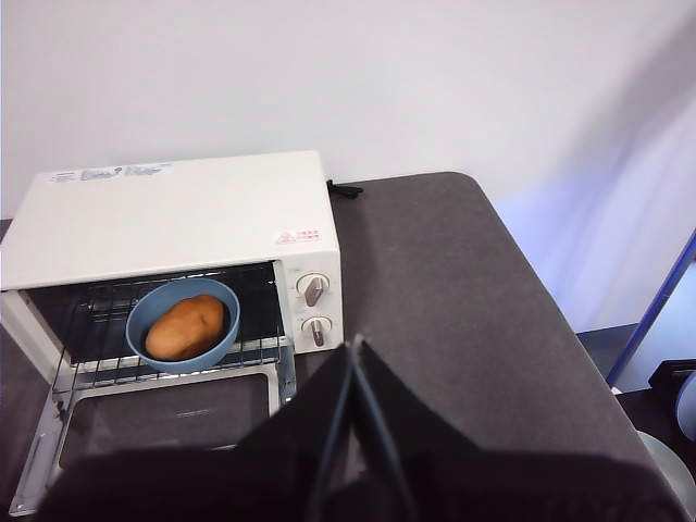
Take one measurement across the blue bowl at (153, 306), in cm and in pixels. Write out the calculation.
Physical size ≈ 10.2 cm
Edge pixels: (178, 280), (187, 372)
Size in pixels = √((187 - 178)² + (372 - 280)²) = 92 px
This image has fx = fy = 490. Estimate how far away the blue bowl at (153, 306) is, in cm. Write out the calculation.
Depth = focal length · physical size / size in pixels = 490 · 10.2 / 92 = 54.3 cm
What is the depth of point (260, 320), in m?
0.634
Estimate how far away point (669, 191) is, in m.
1.182
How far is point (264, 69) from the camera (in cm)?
76.7
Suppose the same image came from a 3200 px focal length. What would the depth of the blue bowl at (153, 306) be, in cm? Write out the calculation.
Depth = focal length · physical size / size in pixels = 3200 · 10.2 / 92 = 354.8 cm
